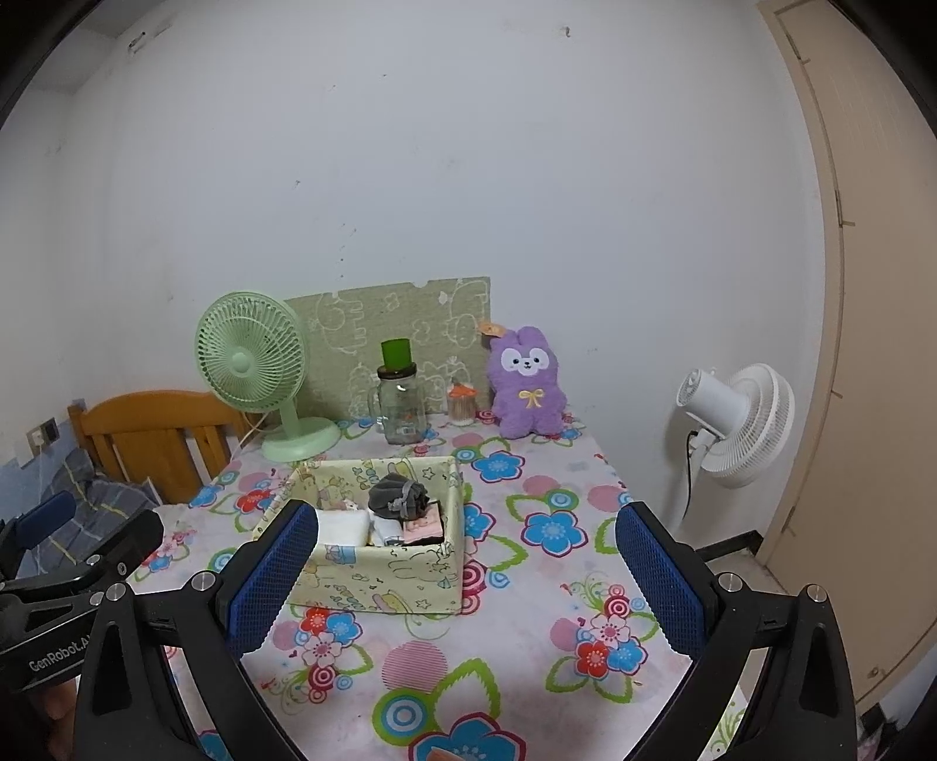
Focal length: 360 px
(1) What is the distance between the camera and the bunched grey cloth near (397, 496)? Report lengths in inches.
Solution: 13.8 inches.
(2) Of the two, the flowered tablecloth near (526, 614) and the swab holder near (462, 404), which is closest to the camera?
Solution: The flowered tablecloth.
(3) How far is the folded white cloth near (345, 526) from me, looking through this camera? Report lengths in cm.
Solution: 32.6 centimetres.
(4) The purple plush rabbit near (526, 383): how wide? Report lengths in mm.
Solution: 122 millimetres.
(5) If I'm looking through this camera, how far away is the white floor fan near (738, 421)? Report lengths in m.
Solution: 0.595 metres.
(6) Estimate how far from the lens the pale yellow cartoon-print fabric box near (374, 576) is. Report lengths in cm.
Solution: 28.1 centimetres.
